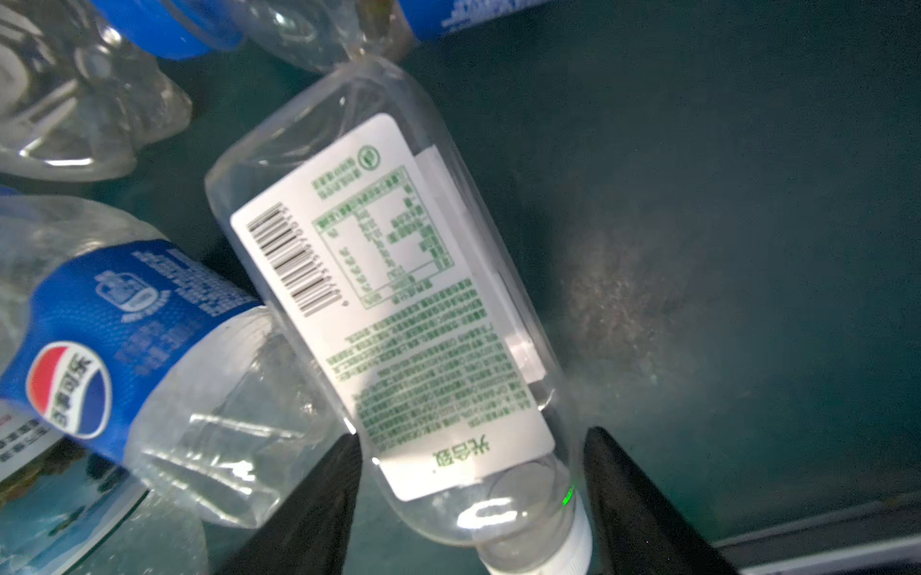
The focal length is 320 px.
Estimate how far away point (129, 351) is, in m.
0.09
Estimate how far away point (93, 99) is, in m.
0.09
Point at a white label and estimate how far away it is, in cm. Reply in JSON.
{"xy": [395, 300], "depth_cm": 7.7}
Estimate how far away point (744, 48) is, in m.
0.10
